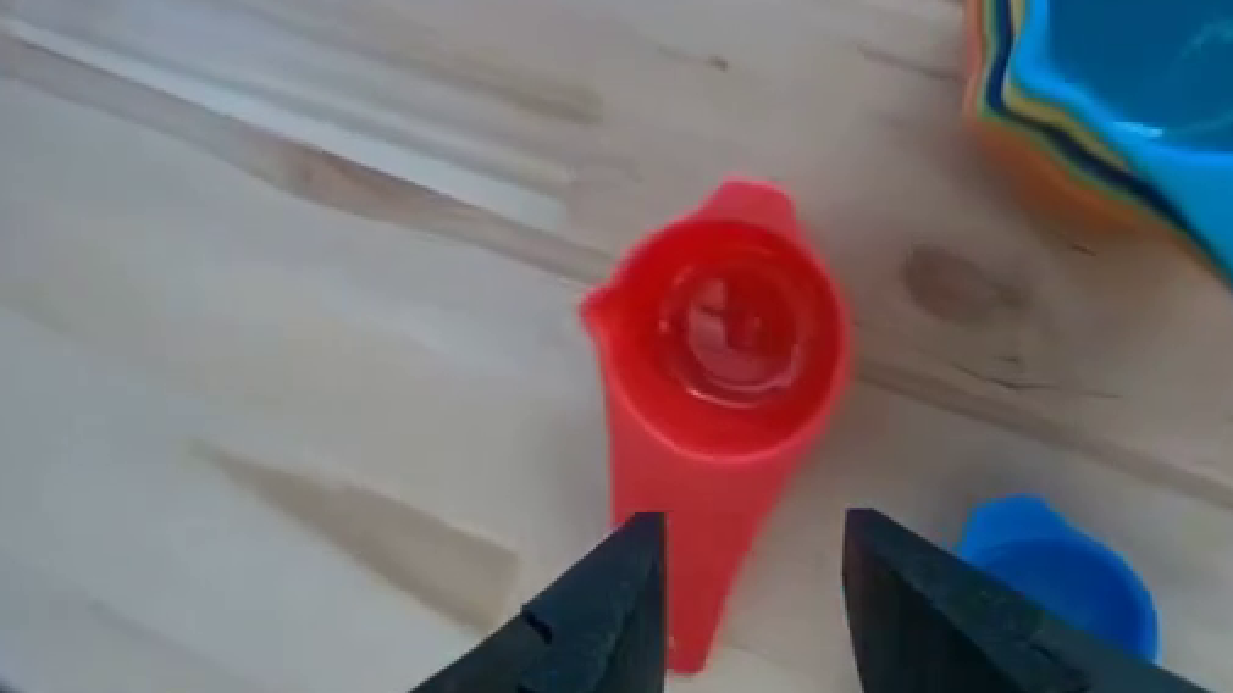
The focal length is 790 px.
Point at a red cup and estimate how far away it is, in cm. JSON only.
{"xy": [714, 318], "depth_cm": 20.8}
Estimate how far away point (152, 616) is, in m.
0.276
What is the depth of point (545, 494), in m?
0.237
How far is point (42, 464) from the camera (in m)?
0.278
